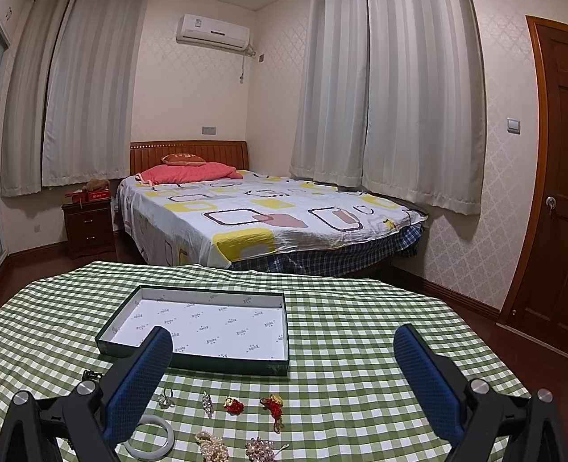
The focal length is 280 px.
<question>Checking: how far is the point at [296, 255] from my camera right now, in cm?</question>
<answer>98.1</answer>
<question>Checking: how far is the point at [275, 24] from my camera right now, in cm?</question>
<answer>248.6</answer>
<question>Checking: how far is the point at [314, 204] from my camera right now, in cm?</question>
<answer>143.1</answer>
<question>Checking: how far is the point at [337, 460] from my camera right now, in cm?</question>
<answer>22.9</answer>
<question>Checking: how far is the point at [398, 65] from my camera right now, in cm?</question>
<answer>153.9</answer>
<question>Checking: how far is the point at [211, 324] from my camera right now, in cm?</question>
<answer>49.1</answer>
